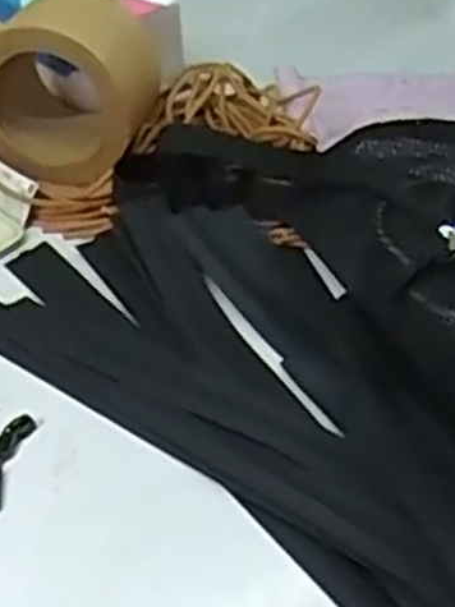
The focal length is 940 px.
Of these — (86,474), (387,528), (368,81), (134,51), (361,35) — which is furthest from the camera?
(361,35)

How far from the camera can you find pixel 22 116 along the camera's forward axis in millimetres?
661

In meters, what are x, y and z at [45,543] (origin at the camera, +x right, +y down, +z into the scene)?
(-0.086, 0.115, 0.455)

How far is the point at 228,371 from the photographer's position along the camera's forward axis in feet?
1.716

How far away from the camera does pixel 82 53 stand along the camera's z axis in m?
0.569

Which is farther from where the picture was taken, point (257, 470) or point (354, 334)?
point (354, 334)

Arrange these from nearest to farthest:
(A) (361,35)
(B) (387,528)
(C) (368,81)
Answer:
(B) (387,528) < (C) (368,81) < (A) (361,35)

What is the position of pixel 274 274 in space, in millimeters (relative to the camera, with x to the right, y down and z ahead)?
(29, -18, 577)

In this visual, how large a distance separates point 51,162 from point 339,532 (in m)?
0.317

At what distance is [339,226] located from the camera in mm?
568

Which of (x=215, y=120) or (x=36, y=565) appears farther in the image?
(x=215, y=120)

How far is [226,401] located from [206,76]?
0.882ft

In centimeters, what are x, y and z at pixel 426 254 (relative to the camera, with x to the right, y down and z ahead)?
(11.1, -2.7, 51.8)

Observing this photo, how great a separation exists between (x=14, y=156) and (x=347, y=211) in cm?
21.8

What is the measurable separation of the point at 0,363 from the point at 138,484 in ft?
0.368

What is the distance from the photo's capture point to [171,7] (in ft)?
2.255

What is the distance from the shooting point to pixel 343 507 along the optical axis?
44.7cm

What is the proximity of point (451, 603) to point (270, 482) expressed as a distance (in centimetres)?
10.5

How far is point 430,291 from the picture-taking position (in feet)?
1.632

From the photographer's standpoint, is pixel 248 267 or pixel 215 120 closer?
pixel 248 267

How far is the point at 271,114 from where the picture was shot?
25.44 inches

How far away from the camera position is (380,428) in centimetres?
47.7
